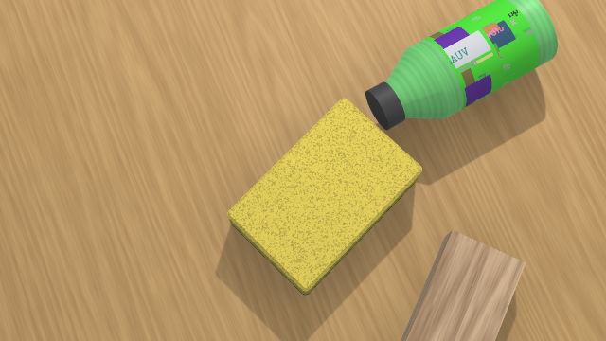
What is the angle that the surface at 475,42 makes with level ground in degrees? 4
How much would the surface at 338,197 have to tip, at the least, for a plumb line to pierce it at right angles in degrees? 0
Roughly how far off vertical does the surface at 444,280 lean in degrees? 90
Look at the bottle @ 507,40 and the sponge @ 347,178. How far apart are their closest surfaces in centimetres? 0.5
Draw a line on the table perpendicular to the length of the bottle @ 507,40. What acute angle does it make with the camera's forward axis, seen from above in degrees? 30
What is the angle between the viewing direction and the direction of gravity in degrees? 14
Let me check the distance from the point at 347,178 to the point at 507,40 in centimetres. 13.8
